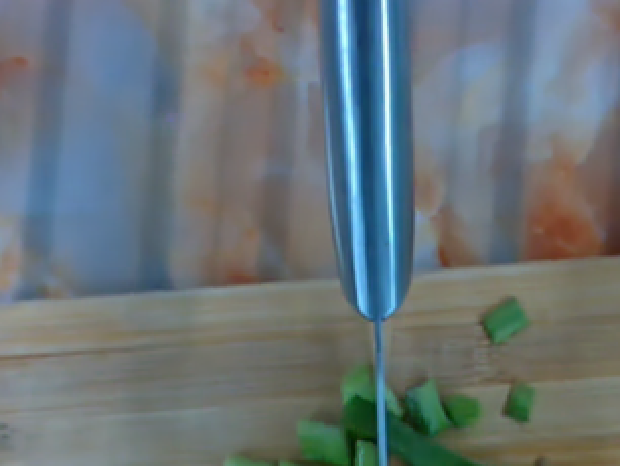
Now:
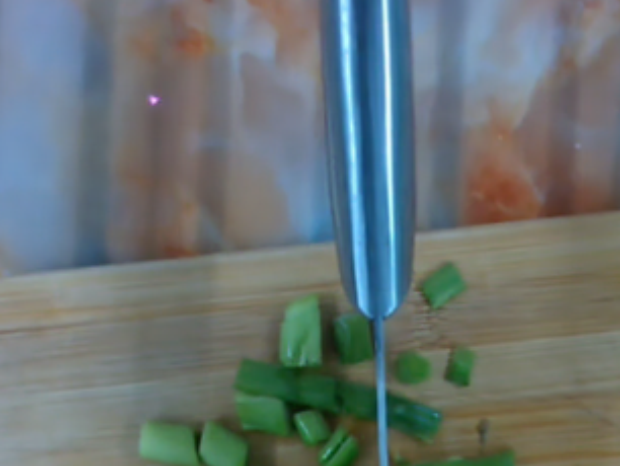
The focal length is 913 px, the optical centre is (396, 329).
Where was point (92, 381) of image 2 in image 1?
[152, 405]
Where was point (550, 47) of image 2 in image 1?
[615, 87]
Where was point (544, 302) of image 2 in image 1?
[605, 341]
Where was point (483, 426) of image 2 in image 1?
[540, 463]
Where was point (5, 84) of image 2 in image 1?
[73, 106]
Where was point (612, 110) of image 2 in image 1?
out of view
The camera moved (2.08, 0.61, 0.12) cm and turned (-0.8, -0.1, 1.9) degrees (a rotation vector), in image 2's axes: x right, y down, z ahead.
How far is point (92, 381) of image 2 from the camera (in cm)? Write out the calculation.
Same point in image 1: (152, 405)
Lens distortion: small
Without the rotation = (152, 405) rotated by (0.8, 0.1, -1.9) degrees = (156, 400)
Disparity in x = 156 - 92 = 64 px
Pixels from centre = 156 - 396 = -240 px
Depth = (focal length · move right - pixels from centre · move ahead) / disparity = (913 · 2.08 - (-240) · 0.12) / 64 = (1899.04 - (-28.8)) / 64 = 1927.84 / 64 = 30.1 cm
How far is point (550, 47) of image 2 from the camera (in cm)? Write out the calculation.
Same point in image 1: (615, 87)
Lens distortion: small
Without the rotation = (615, 87) rotated by (0.8, 0.1, -1.9) degrees = (609, 66)
Disparity in x = 609 - 550 = 59 px
Pixels from centre = 609 - 396 = 213 px
Depth = (focal length · move right - pixels from centre · move ahead) / disparity = (913 · 2.08 - 213 · 0.12) / 59 = (1899.04 - 25.56) / 59 = 1873.48 / 59 = 31.8 cm
